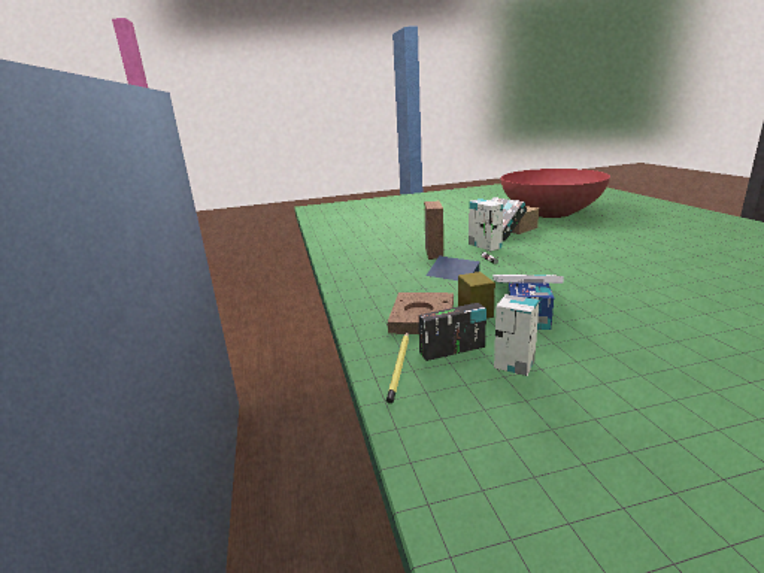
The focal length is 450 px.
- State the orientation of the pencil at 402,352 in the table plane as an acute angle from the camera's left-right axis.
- 80 degrees
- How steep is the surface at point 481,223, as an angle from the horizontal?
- 90 degrees
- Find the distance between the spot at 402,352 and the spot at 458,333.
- 7 cm
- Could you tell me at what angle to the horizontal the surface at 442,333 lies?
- 90 degrees
